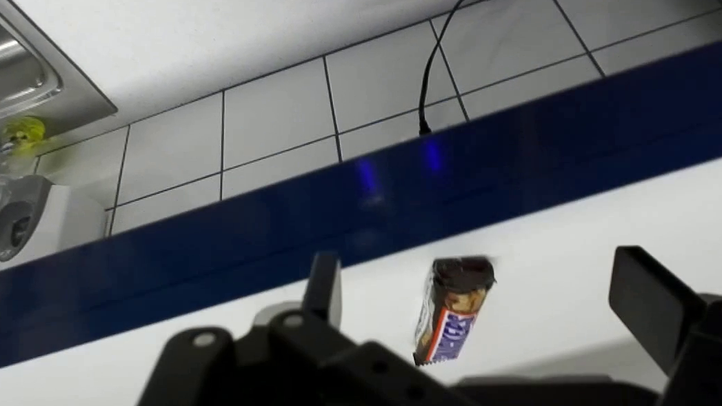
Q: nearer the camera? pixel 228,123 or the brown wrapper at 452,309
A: the brown wrapper at 452,309
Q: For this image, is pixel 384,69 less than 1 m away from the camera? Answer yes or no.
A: Yes.
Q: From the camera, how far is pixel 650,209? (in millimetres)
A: I'd say 264 mm.
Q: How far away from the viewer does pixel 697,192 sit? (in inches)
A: Around 10.1 in.
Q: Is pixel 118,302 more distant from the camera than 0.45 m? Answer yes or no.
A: No.
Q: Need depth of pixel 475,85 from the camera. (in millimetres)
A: About 786 mm from the camera.
